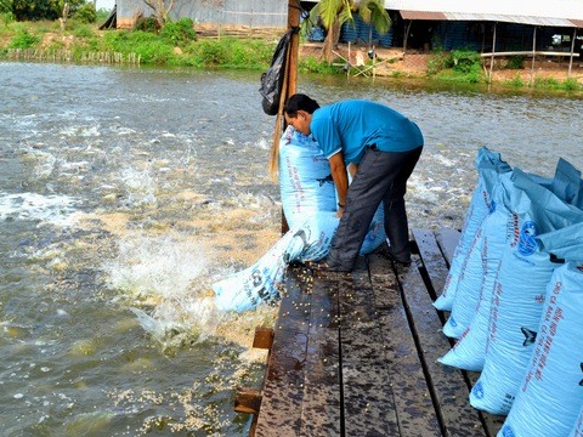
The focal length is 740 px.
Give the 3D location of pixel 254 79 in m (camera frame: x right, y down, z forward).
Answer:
(-1.30, -4.90, 26.04)

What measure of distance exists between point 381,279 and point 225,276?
2148mm

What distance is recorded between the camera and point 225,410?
4450 mm

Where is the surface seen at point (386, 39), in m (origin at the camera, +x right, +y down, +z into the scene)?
(4.28, -8.04, 33.02)

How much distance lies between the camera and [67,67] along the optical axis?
26217 mm

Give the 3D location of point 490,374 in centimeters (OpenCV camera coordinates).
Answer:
(77, 61, 285)

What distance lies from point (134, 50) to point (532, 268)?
29848 millimetres

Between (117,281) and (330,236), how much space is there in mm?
2261

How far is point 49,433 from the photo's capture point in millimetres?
4209

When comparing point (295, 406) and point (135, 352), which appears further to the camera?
point (135, 352)

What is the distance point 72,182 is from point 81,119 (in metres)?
5.40

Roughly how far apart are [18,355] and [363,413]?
3036mm

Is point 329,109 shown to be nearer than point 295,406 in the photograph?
No

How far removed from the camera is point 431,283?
448cm

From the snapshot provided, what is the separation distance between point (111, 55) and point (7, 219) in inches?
923

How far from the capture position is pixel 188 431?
13.9 feet

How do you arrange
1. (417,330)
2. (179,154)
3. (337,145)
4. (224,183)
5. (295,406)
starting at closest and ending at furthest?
(295,406) < (417,330) < (337,145) < (224,183) < (179,154)

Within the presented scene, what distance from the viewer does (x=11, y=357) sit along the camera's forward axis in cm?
502

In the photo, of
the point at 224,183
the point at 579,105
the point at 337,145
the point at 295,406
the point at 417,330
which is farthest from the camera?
the point at 579,105

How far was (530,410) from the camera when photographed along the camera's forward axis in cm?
251

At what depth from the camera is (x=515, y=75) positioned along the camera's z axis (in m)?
29.8

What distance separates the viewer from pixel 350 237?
15.0 ft

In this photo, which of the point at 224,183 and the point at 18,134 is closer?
the point at 224,183
